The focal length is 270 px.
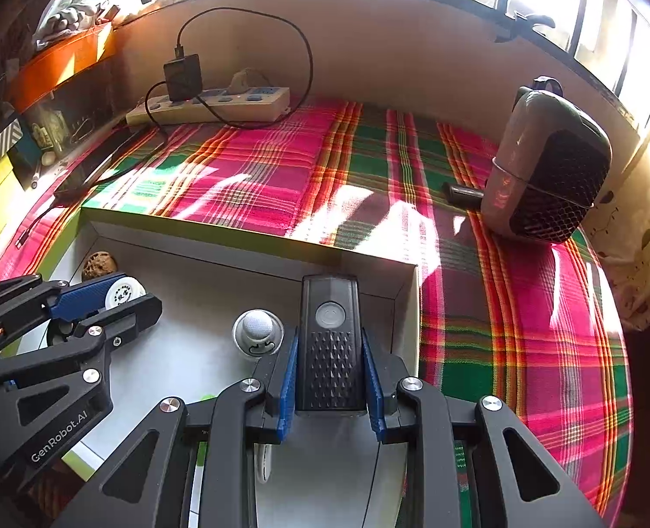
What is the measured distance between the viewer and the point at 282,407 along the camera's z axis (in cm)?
7.1

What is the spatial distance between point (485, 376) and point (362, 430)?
80mm

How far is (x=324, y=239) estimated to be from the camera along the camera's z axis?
177 mm

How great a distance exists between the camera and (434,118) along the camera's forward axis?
34.3 cm

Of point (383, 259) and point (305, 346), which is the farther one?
point (383, 259)

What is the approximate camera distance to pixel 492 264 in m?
0.177

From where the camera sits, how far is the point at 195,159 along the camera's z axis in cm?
22.8

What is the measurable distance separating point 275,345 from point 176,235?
0.091 m

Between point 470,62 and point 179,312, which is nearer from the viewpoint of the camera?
point 179,312

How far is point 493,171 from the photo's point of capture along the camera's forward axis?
0.561 ft

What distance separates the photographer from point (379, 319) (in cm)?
14.3

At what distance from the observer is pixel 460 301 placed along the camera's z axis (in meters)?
0.156

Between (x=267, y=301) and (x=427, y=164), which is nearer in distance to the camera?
(x=267, y=301)

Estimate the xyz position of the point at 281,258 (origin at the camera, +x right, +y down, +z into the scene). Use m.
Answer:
(-0.023, -0.003, 0.139)

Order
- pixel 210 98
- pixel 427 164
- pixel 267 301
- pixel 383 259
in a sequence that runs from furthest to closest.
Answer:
1. pixel 210 98
2. pixel 427 164
3. pixel 267 301
4. pixel 383 259

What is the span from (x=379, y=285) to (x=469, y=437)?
9.2 cm

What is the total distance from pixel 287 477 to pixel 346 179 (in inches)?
8.44

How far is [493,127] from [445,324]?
36.6cm

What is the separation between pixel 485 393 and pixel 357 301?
0.317 ft

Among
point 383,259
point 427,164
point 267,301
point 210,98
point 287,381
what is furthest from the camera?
point 210,98

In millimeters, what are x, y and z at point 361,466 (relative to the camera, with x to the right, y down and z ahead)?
(17, 94, 97)

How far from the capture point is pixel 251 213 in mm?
187

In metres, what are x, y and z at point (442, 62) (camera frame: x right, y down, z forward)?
(0.165, -0.287, 0.269)
